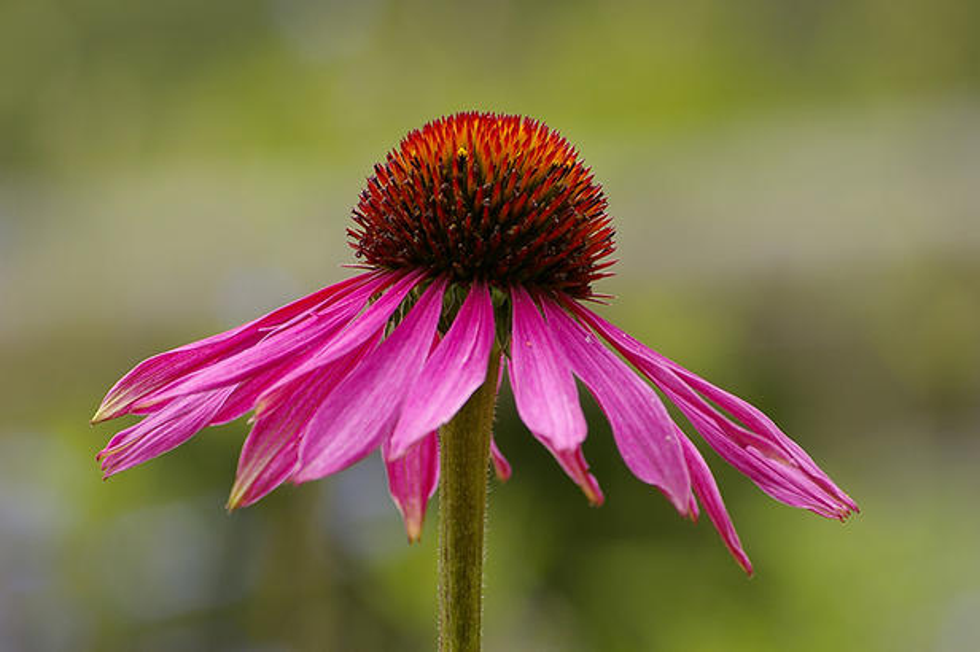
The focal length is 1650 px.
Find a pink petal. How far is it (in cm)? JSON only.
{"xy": [732, 436], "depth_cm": 20.1}
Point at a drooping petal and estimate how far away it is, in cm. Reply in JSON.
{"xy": [210, 352], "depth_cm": 20.2}
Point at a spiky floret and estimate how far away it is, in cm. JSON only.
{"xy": [486, 205], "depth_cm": 21.7}
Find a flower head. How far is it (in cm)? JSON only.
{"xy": [438, 336], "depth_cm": 19.9}
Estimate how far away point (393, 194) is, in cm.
22.3
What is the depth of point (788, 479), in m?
0.197
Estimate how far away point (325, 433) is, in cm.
17.2
